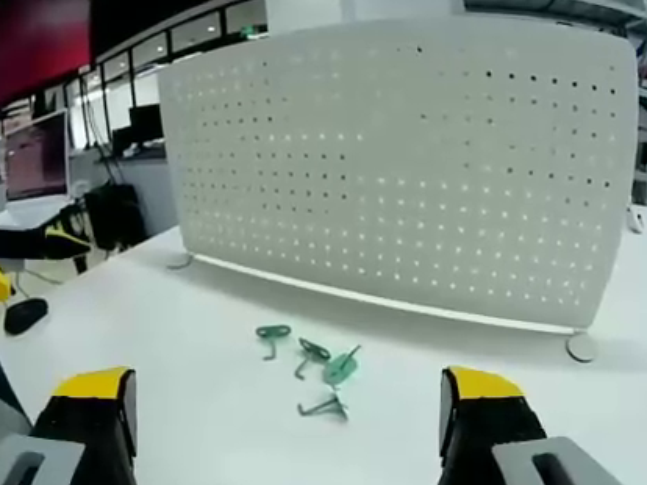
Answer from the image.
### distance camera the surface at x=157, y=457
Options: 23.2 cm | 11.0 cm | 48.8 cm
23.2 cm

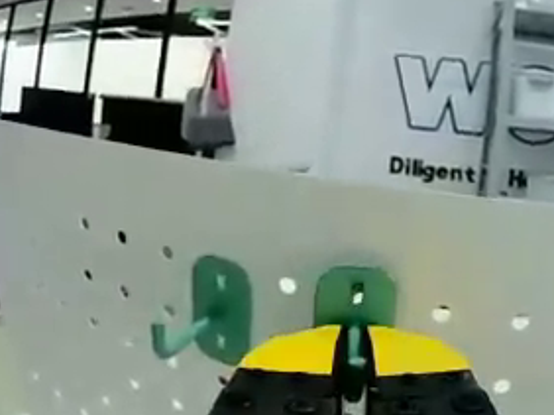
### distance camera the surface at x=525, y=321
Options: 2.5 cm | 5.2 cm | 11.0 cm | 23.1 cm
11.0 cm

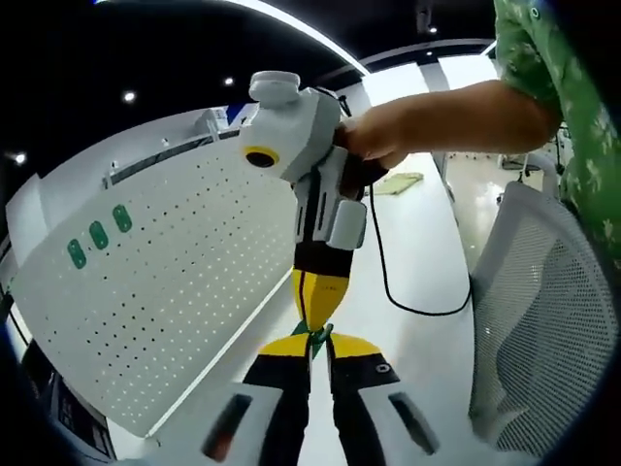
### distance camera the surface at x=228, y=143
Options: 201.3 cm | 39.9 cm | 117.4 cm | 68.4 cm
39.9 cm

